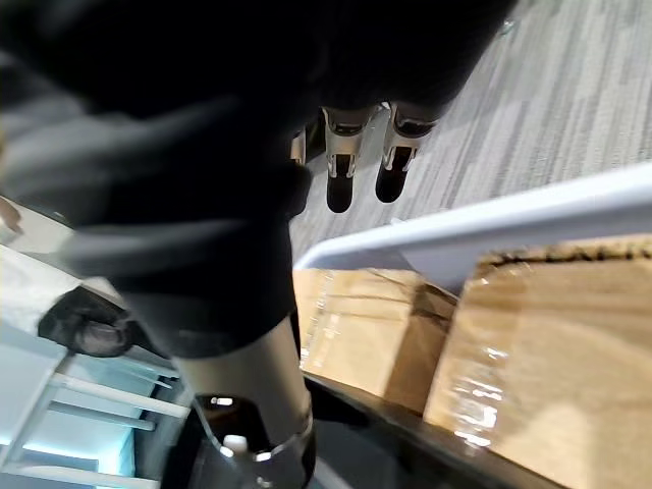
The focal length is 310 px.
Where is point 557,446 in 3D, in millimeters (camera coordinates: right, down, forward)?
(49, 39, 62)

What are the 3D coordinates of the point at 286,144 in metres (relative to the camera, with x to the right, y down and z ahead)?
(-0.006, -0.022, 0.060)

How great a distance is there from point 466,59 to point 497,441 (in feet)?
0.296

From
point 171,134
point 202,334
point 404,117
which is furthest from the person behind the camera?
point 404,117

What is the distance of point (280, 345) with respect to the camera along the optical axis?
0.271 feet

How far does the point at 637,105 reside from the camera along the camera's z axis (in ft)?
1.870

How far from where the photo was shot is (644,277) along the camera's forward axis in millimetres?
86

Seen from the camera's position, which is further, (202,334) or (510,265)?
(510,265)

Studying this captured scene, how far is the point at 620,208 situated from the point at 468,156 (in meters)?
0.904

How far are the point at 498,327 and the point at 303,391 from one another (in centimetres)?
7.5

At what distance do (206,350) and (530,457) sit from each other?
2.87 inches

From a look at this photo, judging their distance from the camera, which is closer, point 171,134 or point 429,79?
point 171,134

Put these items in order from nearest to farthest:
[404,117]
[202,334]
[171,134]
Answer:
[171,134] → [202,334] → [404,117]

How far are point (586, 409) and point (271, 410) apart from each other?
0.240 ft

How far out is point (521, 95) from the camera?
81.2 cm

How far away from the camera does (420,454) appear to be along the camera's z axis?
0.082 m

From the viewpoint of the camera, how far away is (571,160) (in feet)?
2.068

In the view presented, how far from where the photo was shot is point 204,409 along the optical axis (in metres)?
0.084

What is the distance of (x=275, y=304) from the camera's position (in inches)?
2.95

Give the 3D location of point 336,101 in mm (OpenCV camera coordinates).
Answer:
(5, -38, 78)

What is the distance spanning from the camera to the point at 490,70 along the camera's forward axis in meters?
0.952

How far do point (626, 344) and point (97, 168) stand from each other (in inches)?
5.22

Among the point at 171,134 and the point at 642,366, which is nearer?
the point at 171,134
